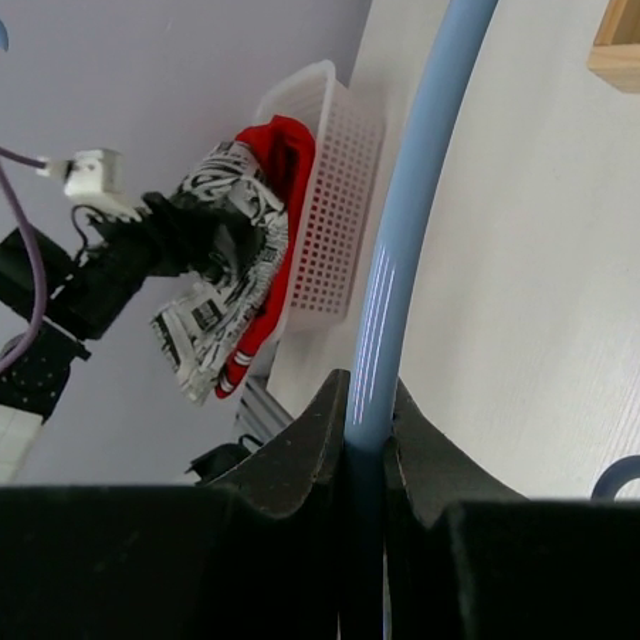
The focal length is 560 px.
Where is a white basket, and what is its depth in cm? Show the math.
Position in the image: (311, 97)
Edge pixels: (310, 66), (347, 310)
Size in pixels = sqrt((347 - 310)^2 + (310 - 66)^2) = 247 px
Actual size: about 30.6 cm
Depth = focal length * actual size / size in pixels = 560 * 30.6 / 247 = 69.4 cm
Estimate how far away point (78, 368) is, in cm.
80.9
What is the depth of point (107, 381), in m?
0.83
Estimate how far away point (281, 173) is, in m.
0.65
